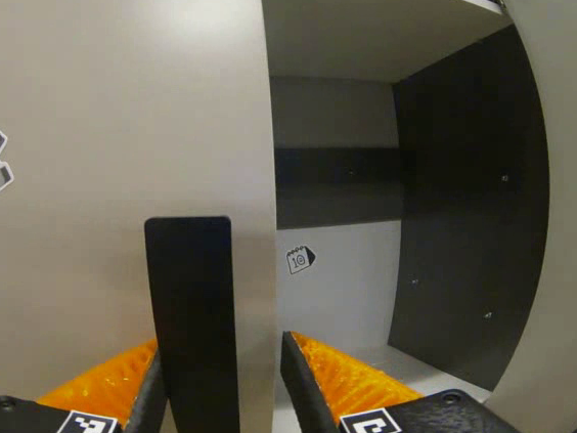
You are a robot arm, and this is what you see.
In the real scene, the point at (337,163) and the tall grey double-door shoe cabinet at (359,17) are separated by 9.4 inches, point to point.
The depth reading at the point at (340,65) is 14.4 inches.
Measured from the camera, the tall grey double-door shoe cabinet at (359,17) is 9.5 inches away.
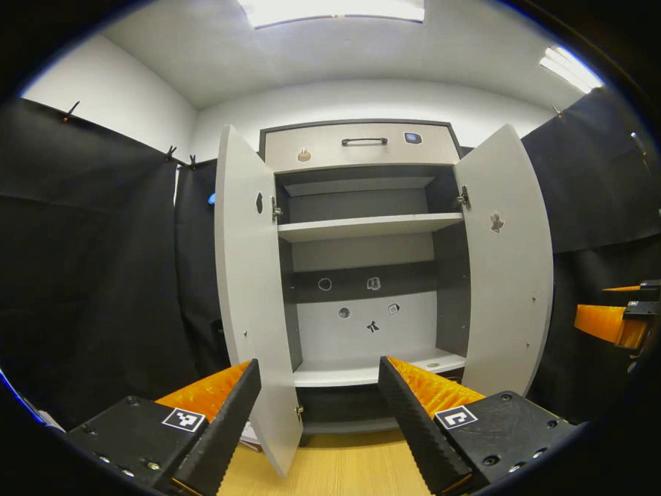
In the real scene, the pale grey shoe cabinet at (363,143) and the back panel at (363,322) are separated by 22.0 inches, point to point.
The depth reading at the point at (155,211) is 32.2 inches.
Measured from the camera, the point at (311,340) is 26.6 inches away.
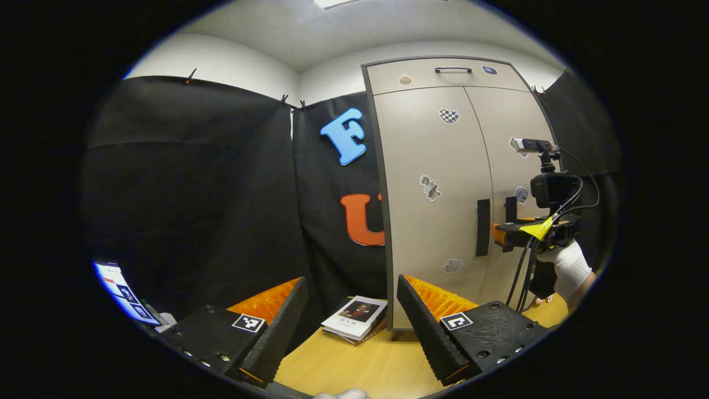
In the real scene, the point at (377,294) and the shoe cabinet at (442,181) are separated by 36.5 inches, point to point.
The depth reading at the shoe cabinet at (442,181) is 14.5 inches.
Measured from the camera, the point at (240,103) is 26.2 inches away.
